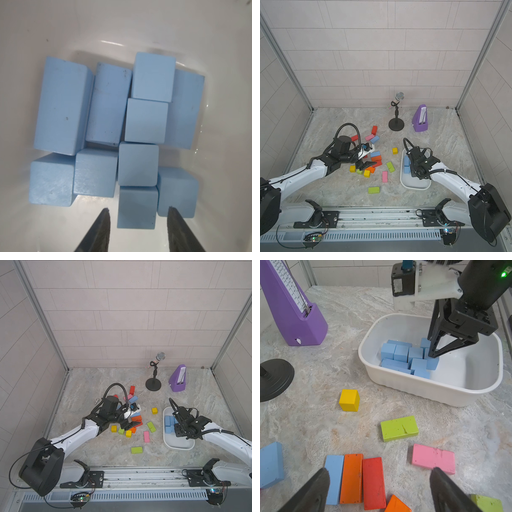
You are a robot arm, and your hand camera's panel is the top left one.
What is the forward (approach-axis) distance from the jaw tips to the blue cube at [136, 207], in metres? 0.011 m
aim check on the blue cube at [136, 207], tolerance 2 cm yes
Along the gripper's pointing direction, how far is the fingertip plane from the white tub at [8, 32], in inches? 1.0 in
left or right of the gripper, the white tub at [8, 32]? left
